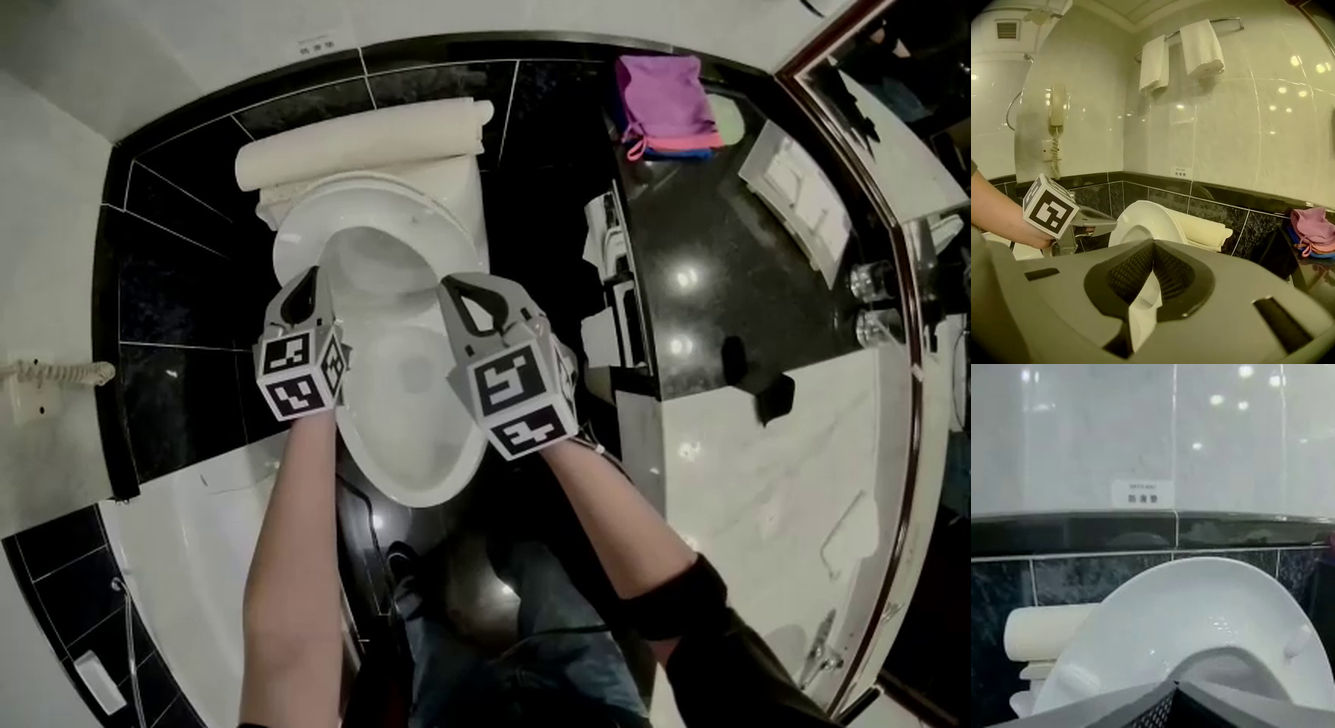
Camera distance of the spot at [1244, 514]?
41.3 cm.
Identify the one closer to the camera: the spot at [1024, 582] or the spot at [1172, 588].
The spot at [1172, 588].
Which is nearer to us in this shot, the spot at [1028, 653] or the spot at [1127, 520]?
The spot at [1028, 653].
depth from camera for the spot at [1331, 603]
42.8 cm.
